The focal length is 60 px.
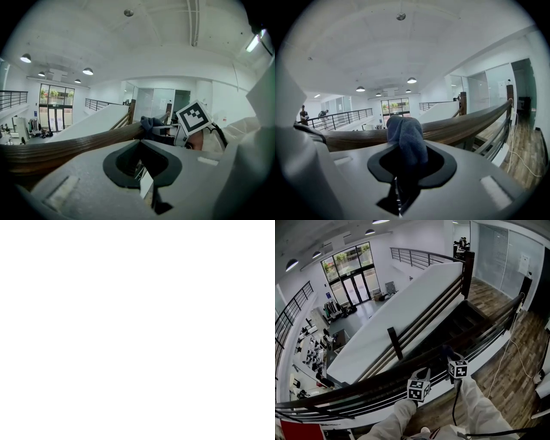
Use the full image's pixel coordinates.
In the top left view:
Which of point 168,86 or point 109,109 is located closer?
point 109,109

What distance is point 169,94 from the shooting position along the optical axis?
3527 mm

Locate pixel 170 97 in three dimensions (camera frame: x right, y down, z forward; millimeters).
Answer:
(1853, -544, 3512)

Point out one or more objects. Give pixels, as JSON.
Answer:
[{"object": "cloth", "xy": [149, 125]}, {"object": "handrail", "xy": [73, 144]}]

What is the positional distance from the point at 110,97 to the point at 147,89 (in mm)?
2447

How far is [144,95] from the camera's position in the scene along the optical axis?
4457 mm

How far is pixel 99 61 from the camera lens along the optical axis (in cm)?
305.5

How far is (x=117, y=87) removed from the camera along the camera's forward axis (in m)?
3.278

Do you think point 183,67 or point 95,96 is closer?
point 183,67

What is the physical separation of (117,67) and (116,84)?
86.6 centimetres

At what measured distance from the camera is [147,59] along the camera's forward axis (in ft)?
6.981

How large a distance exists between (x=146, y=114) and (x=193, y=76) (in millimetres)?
3306

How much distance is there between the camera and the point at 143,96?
4.483m

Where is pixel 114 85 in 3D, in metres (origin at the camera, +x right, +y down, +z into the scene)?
(-1.295, -1.227, 3.414)

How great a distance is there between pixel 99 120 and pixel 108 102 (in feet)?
7.011

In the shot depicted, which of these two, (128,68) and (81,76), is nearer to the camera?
(128,68)

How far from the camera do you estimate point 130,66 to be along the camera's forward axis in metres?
2.517

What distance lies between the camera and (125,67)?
8.705 ft
